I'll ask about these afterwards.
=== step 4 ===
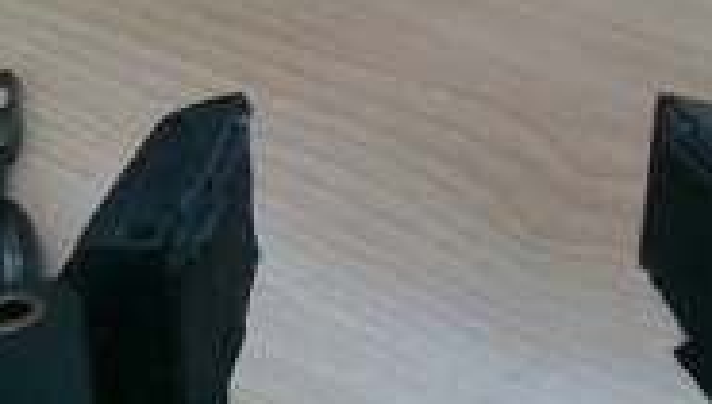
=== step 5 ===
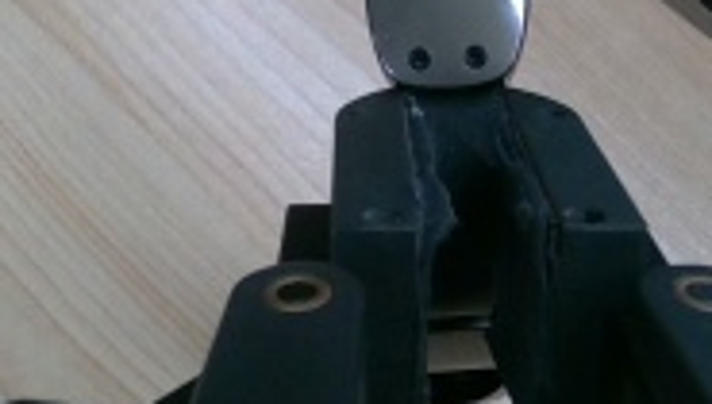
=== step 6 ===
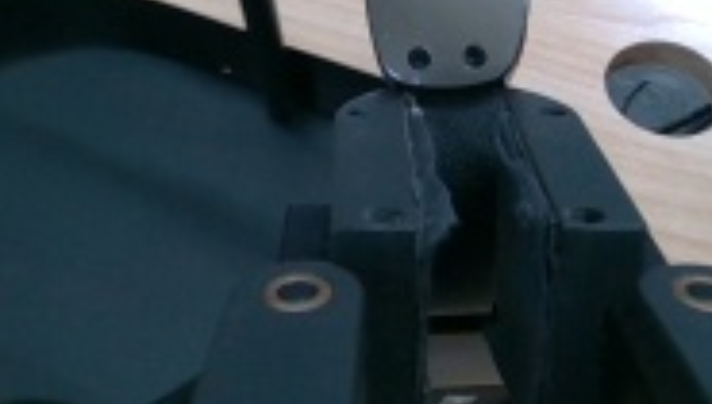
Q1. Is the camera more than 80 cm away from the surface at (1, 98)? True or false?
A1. False.

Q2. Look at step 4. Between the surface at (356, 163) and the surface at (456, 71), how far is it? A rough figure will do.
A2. About 5 cm, straight-line.

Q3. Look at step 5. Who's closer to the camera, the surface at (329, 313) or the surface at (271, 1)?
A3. The nearer one is the surface at (329, 313).

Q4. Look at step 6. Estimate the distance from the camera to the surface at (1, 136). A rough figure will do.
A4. It's roughly 33 cm from the lens.

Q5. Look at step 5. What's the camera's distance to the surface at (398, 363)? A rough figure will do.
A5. About 8 cm.

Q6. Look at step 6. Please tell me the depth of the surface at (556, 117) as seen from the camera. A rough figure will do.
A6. That's 10 cm.

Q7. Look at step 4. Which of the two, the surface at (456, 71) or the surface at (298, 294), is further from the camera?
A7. The surface at (456, 71) sits farther back.

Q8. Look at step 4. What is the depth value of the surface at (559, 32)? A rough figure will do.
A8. Maybe 28 cm.

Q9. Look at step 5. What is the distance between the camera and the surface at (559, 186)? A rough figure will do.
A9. Looks like 8 cm.

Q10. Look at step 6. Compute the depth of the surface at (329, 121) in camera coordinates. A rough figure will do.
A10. Its depth is about 33 cm.

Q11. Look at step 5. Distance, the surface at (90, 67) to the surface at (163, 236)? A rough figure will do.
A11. roughly 5 cm

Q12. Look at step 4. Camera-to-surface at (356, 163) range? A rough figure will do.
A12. Its depth is about 26 cm.

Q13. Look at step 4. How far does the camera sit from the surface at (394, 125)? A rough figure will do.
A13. 26 cm from the camera.

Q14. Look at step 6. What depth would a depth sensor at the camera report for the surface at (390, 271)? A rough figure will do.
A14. I'd say 8 cm.

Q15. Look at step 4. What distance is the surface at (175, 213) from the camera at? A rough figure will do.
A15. The depth is 8 cm.

